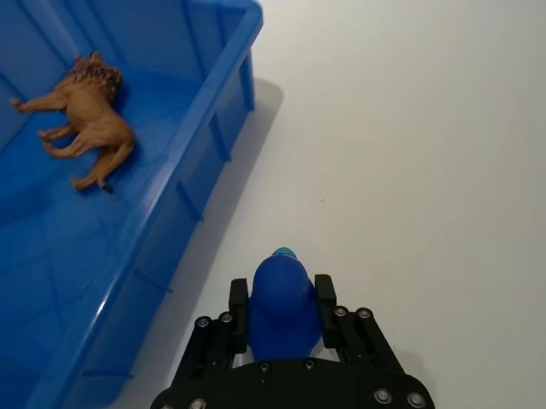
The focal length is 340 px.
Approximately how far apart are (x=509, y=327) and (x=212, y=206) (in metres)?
0.19

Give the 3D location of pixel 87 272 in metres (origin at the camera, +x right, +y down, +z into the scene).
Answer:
(-0.111, 0.040, 0.198)

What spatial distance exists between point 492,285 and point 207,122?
18.5 centimetres

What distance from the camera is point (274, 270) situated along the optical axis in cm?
15.6

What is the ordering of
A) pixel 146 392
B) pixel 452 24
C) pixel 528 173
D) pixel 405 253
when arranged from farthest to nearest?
pixel 452 24 → pixel 528 173 → pixel 405 253 → pixel 146 392

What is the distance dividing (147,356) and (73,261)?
7.4 cm

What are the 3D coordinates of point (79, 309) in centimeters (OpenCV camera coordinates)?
(-7.4, 4.0, 12.6)

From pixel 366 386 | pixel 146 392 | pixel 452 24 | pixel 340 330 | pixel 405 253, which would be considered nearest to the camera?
pixel 366 386

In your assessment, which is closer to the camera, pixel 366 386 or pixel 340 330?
pixel 366 386

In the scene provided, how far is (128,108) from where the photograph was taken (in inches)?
9.89

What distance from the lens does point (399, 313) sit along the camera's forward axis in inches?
7.36

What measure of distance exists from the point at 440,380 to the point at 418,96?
0.20 meters

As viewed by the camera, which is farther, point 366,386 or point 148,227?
point 148,227

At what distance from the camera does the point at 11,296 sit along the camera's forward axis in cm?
19.2

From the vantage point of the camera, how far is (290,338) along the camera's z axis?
0.504ft

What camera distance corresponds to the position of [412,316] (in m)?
0.19

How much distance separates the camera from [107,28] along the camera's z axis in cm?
24.2

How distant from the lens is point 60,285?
194 millimetres

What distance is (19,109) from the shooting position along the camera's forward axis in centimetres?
21.4

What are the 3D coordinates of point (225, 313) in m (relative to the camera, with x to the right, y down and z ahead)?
(-0.022, 0.049, 0.151)

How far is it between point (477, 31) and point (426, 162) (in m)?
0.15

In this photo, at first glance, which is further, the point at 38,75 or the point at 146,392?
the point at 38,75

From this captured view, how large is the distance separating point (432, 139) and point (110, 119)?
0.733ft
